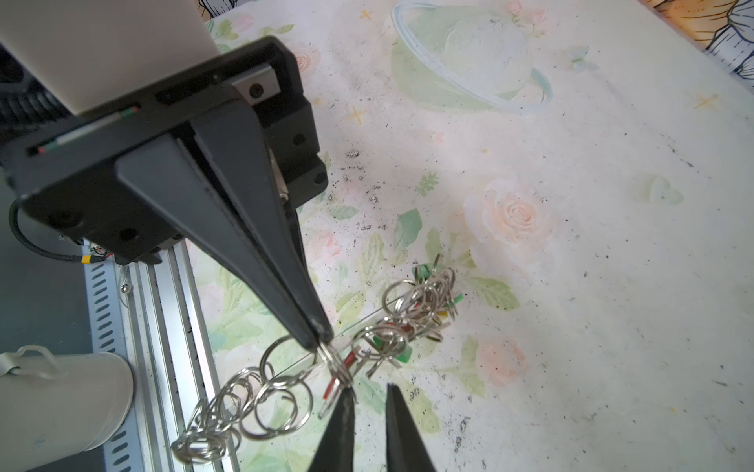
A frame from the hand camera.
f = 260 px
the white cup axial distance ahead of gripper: 8.7 centimetres
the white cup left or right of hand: left
